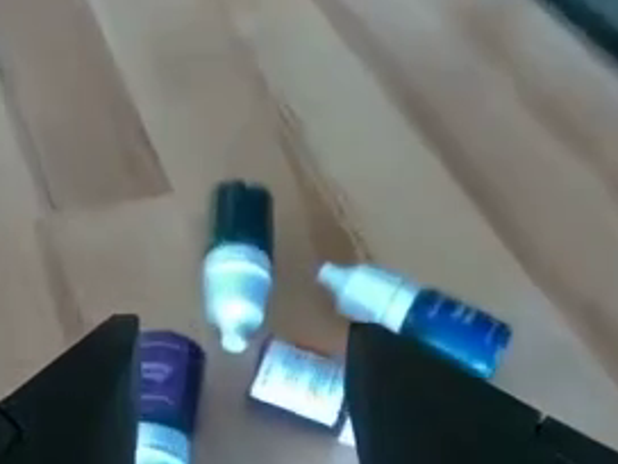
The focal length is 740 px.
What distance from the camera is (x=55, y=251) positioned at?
203 millimetres

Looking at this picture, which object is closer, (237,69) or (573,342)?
(573,342)

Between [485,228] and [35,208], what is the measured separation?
0.14 meters

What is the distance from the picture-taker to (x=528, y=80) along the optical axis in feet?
0.97

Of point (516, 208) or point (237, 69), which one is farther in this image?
point (237, 69)

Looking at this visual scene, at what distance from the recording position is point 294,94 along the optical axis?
0.883 feet

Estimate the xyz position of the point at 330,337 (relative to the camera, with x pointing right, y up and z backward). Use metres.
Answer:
(0.005, -0.028, -0.200)

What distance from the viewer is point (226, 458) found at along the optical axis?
17.1 cm

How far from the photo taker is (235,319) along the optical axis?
0.605 ft

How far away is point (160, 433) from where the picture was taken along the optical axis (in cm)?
15.5

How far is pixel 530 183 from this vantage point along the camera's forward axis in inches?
10.03

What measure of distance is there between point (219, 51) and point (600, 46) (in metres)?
0.15

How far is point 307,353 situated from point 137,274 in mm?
57

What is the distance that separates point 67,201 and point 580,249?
15.6 centimetres

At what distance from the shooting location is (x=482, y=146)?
26.4 centimetres

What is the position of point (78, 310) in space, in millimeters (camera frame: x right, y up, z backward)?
(-62, -21, -191)

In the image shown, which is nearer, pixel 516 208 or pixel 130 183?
pixel 130 183

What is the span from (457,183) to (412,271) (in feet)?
0.14

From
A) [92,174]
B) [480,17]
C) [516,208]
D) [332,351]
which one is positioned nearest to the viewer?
[332,351]

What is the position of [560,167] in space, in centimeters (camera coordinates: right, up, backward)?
(8.2, 2.2, -26.3)

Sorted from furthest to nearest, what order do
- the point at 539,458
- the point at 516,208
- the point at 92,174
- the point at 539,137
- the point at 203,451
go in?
the point at 539,137 > the point at 516,208 > the point at 92,174 > the point at 203,451 > the point at 539,458

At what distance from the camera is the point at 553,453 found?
72 millimetres

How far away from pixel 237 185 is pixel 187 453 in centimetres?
7.8
